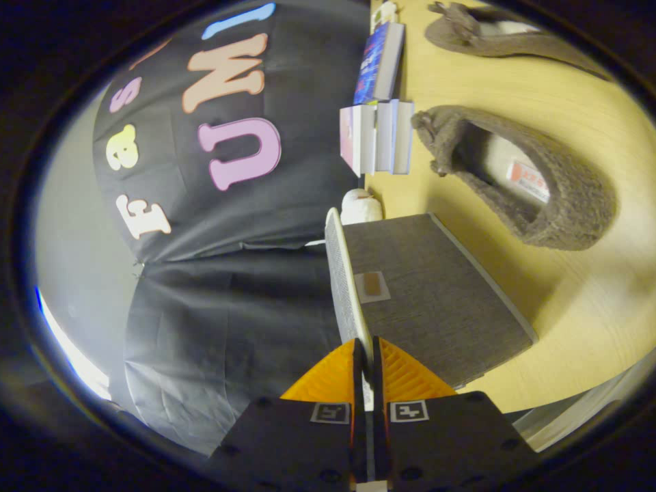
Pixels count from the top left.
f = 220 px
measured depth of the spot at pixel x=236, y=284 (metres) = 0.872
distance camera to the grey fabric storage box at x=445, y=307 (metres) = 0.181
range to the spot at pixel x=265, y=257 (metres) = 0.984
